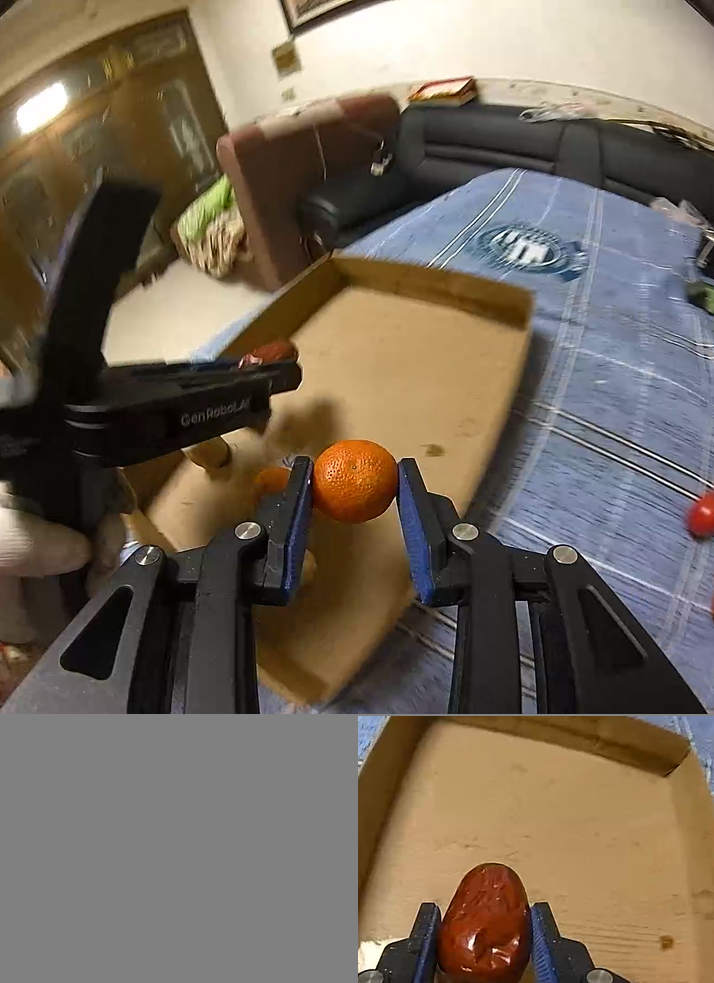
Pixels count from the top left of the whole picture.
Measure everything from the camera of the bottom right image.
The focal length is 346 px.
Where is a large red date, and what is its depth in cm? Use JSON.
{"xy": [484, 937], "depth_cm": 10.2}
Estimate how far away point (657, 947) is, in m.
0.166
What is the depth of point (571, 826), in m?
0.202
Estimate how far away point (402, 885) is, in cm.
16.6
